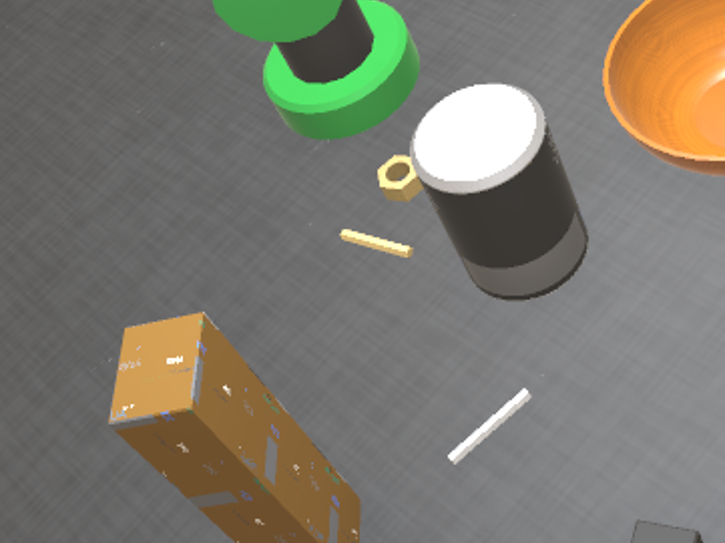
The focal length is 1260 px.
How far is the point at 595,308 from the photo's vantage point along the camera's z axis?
697mm

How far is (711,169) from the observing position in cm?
67.2

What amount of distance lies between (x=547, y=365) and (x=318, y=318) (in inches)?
5.96

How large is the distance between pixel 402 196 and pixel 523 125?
0.159 meters

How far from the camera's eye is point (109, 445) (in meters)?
0.767

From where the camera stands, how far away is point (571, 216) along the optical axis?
0.687 meters

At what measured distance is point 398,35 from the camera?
83.3 cm

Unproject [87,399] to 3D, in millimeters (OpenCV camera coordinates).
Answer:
(-171, 79, 795)

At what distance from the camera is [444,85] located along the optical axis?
0.841 meters

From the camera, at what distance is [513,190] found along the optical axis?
63.9 centimetres

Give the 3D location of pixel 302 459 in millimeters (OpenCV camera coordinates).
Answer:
(-29, 91, 613)

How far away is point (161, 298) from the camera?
822mm
